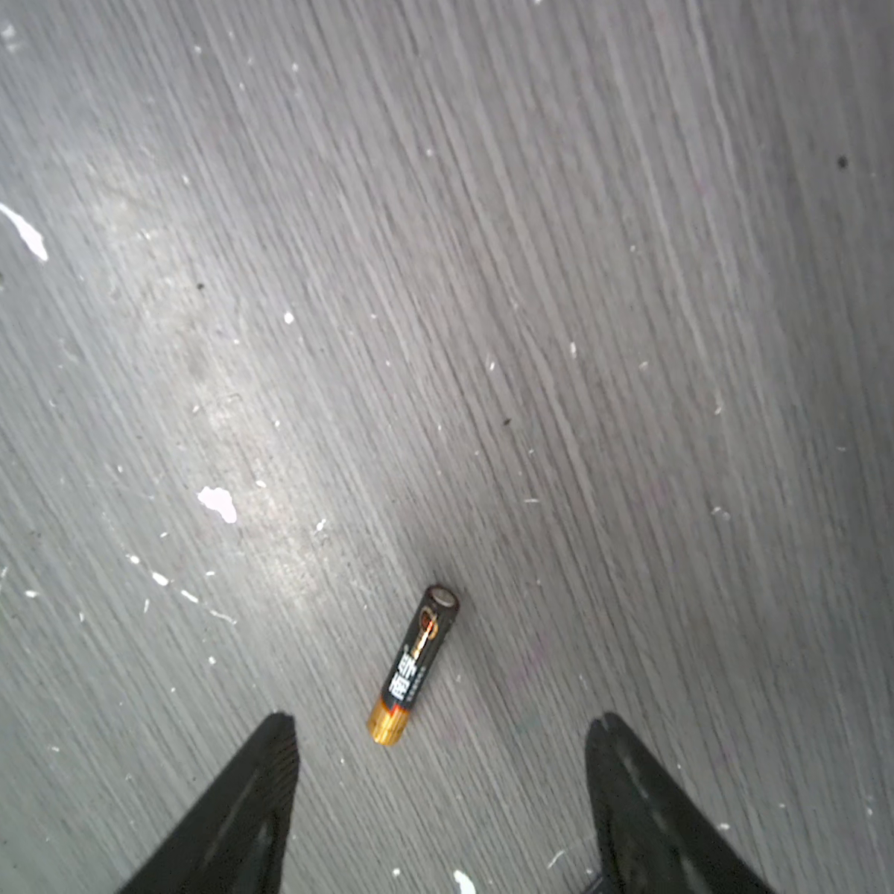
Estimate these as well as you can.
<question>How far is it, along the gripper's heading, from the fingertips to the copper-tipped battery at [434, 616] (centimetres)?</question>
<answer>3.5 cm ahead.</answer>
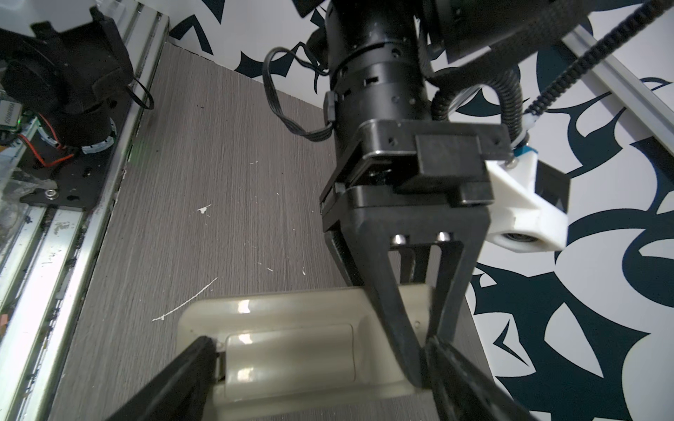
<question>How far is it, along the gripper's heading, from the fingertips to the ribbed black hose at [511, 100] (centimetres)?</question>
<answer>7.9 cm ahead.</answer>
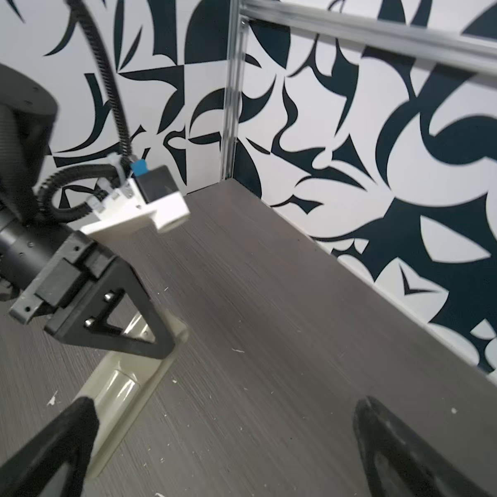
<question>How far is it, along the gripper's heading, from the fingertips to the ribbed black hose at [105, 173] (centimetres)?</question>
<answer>16.8 cm ahead.</answer>
